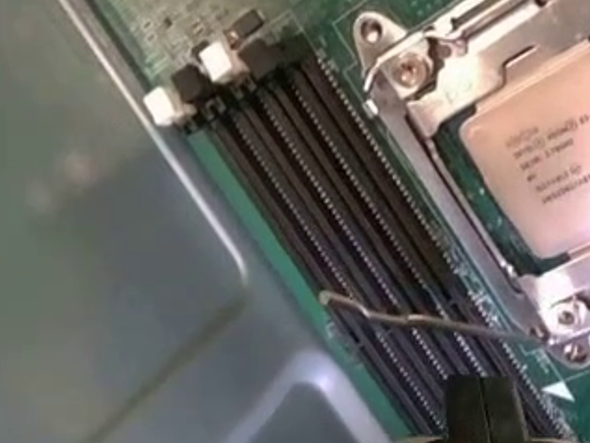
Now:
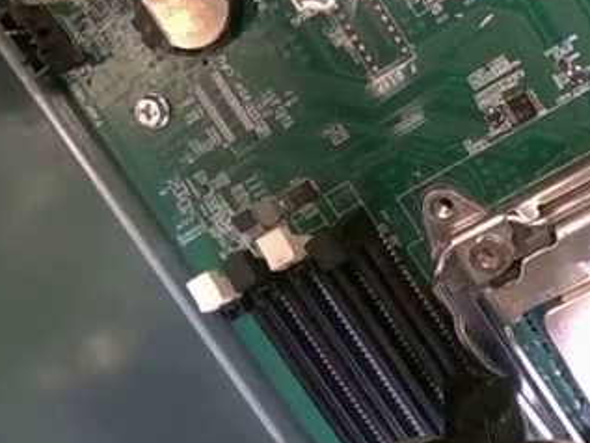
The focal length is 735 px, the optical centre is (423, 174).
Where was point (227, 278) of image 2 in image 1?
[178, 92]
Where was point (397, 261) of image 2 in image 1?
[334, 84]
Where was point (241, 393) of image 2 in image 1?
[201, 211]
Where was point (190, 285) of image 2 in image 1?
[147, 100]
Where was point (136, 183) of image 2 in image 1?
[110, 20]
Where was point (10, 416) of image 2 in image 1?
out of view
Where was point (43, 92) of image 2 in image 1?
out of view
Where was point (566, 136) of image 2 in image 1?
out of view
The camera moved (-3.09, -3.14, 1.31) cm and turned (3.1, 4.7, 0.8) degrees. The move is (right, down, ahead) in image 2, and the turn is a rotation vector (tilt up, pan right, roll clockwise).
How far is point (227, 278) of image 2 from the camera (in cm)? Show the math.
In image 1: (178, 92)
Lens distortion: small
Corrected for the turn = (178, 92) rotated by (-3.1, -4.7, -0.8) degrees = (109, 134)
Shift in y = 134 - 278 = -144 px
Pixels from centre = 134 - 174 = -40 px
Depth = (focal length * move down - pixels from centre * move ahead) / shift = (735 * (-3.14) - (-40) * 1.31) / (-144) = (-2307.9 - (-52.4)) / (-144) = -2255.5 / (-144) = 15.7 cm
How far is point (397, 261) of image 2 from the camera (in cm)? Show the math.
In image 1: (334, 84)
Lens distortion: small
Corrected for the turn = (334, 84) rotated by (-3.1, -4.7, -0.8) degrees = (272, 125)
Shift in y = 125 - 261 = -136 px
Pixels from centre = 125 - 174 = -49 px
Depth = (focal length * move down - pixels from centre * move ahead) / shift = (735 * (-3.14) - (-49) * 1.31) / (-136) = (-2307.9 - (-64.19)) / (-136) = -2243.71 / (-136) = 16.5 cm
